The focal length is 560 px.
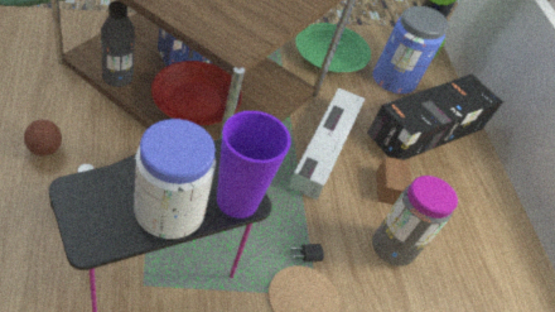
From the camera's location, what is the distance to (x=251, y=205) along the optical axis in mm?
603

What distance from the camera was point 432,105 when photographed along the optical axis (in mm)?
958

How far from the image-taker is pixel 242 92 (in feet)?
3.16

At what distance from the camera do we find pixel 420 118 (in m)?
0.93

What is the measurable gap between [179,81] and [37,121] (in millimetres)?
261

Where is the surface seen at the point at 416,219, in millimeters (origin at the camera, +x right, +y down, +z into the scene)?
(168, 78, 743)

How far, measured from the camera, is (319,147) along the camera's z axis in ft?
2.92

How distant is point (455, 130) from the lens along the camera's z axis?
38.84 inches

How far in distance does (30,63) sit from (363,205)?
0.61 meters

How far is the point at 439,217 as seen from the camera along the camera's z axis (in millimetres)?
736

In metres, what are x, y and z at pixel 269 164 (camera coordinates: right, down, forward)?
(-0.009, 0.008, 0.540)

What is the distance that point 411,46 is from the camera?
0.98 m

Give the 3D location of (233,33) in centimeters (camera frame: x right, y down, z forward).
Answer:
(-5.8, -15.9, 72.3)

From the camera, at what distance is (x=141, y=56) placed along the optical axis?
969 mm
